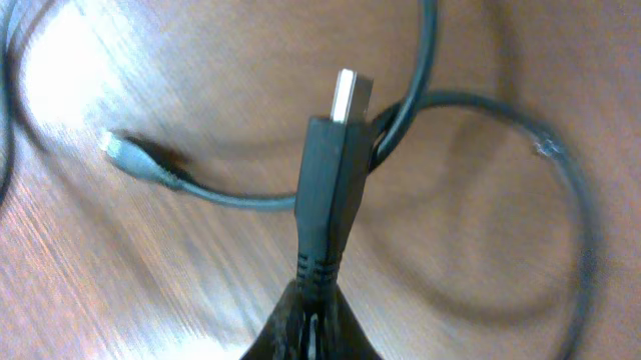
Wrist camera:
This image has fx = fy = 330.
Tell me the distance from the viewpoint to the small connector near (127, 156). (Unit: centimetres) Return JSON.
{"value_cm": 14.9}
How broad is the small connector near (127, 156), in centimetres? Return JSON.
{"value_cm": 1.3}
